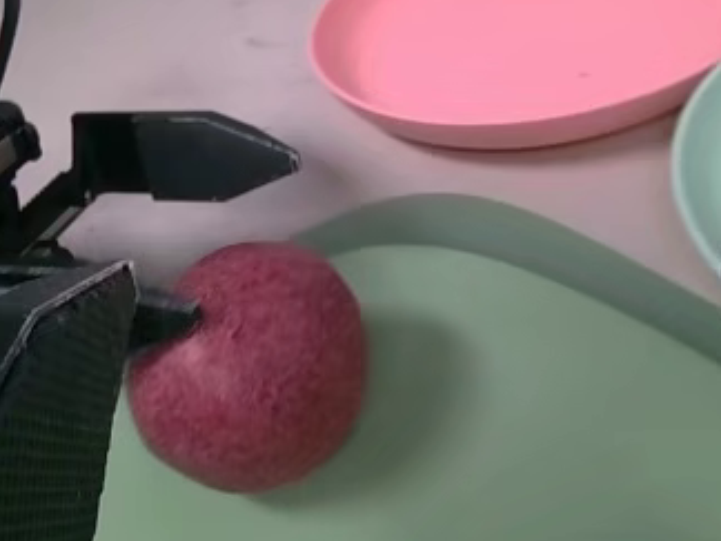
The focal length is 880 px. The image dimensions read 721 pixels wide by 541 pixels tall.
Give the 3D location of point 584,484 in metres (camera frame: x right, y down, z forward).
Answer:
(0.053, 0.051, 0.213)

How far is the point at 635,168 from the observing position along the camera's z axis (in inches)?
11.50

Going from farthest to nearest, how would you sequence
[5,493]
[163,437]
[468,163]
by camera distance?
1. [468,163]
2. [163,437]
3. [5,493]

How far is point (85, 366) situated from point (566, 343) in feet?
0.59

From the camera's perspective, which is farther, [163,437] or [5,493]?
[163,437]

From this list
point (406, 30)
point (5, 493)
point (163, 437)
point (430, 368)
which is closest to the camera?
point (5, 493)

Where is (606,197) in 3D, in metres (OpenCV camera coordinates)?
(0.079, -0.024, 0.284)

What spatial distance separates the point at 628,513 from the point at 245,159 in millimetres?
147

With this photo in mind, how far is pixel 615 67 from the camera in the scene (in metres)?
0.33

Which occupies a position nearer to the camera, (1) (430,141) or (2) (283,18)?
(1) (430,141)

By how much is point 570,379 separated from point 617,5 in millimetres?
200

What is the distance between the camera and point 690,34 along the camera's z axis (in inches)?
13.09

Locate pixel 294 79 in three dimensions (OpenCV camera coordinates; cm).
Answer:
(-3.1, -8.9, 40.7)

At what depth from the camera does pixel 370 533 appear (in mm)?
220

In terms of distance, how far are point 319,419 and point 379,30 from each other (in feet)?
0.81

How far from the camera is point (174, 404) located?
0.668 feet

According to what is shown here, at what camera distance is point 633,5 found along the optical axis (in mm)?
364

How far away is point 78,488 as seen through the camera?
0.08 metres

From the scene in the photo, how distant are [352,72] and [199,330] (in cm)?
20.0

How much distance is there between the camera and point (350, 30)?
397 mm

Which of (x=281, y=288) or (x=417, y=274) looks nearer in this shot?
(x=281, y=288)

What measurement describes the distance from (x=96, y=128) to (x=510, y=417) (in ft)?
0.52

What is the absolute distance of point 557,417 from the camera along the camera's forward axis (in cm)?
22.9
